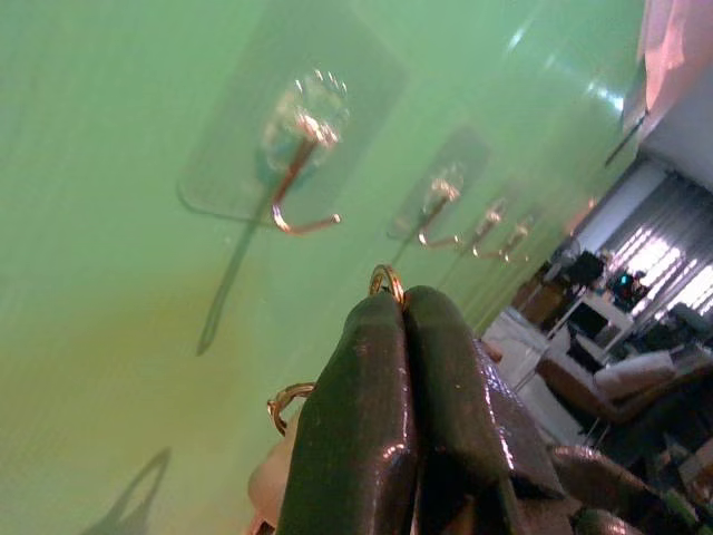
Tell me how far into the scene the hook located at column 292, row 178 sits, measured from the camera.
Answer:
It's roughly 5.0 inches from the lens.
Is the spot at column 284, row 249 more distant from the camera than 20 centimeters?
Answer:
no
